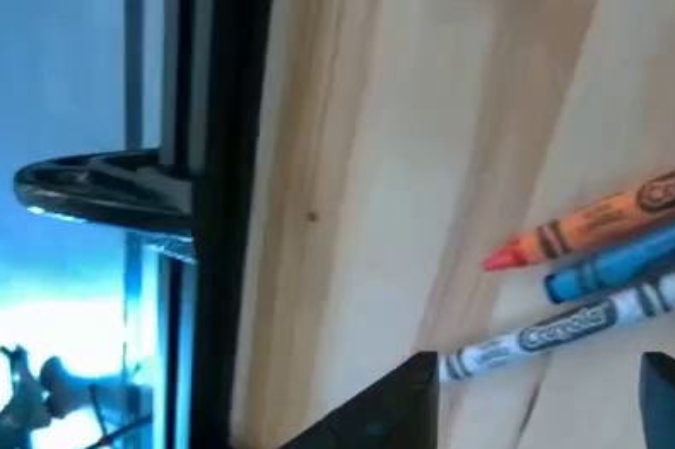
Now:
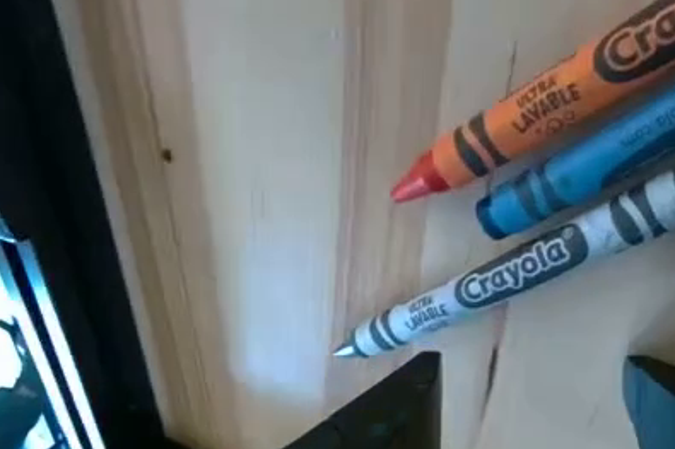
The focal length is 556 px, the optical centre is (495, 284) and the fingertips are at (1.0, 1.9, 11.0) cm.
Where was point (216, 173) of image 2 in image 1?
[348, 234]
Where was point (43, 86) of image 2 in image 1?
[240, 158]
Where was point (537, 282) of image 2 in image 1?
[579, 336]
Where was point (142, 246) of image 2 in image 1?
[268, 281]
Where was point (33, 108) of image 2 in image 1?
[229, 172]
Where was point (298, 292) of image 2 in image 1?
[388, 330]
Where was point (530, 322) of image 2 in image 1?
[568, 368]
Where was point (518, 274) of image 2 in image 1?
[566, 329]
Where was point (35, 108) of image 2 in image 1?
[230, 172]
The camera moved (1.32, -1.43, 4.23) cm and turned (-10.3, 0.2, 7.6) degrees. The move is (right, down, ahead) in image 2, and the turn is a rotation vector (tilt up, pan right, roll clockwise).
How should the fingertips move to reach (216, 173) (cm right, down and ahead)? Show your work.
Match in image 1: (348, 234)
Lens distortion: small
Corrected for the turn = (348, 234) rotated by (10.3, -0.2, -7.6) degrees = (329, 152)
Parallax in x = 329 - 216 = 113 px
Pixels from centre = 329 - 495 = -166 px
Depth = (focal length × move right - pixels from centre × move ahead) / parallax = (556 × 1.32 - (-166) × 4.23) / 113 = (733.92 - (-702.18)) / 113 = 1436.1 / 113 = 12.7 cm
Right of the camera = (x - centre x) × depth / focal length = (216 - 495) × 12.7 / 556 = -6.4 cm
Down from the camera = (y - centre y) × depth / focal length = (173 - 284) × 12.7 / 556 = -2.5 cm
Offset = (right, down, depth) - fingertips = (-6.4, -2.5, 12.7) - (1.0, 1.9, 11.0) = (-7.4, -4.4, 1.7) cm
Between the fingers? no
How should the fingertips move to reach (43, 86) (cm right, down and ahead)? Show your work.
Match in image 1: (240, 158)
Lens distortion: small
Corrected for the turn = (240, 158) rotated by (10.3, -0.2, -7.6) degrees = (202, 85)
Parallax in x = 202 - 43 = 159 px
Pixels from centre = 202 - 495 = -293 px
Depth = (focal length × move right - pixels from centre × move ahead) / parallax = (556 × 1.32 - (-293) × 4.23) / 159 = (733.92 - (-1239.39)) / 159 = 1973.31 / 159 = 12.4 cm
Right of the camera = (x - centre x) × depth / focal length = (43 - 495) × 12.4 / 556 = -10.1 cm
Down from the camera = (y - centre y) × depth / focal length = (86 - 284) × 12.4 / 556 = -4.4 cm
Offset = (right, down, depth) - fingertips = (-10.1, -4.4, 12.4) - (1.0, 1.9, 11.0) = (-11.1, -6.3, 1.4) cm
Between the fingers? no
